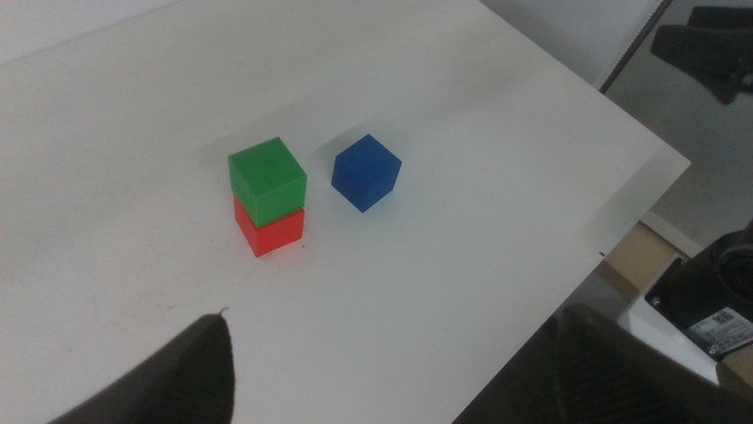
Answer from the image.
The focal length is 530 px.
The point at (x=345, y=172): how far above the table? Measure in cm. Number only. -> 4.0
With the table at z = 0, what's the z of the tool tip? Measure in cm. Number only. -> 36.1
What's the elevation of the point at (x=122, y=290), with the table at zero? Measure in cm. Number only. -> 0.0
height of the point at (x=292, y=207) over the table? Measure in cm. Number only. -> 6.3
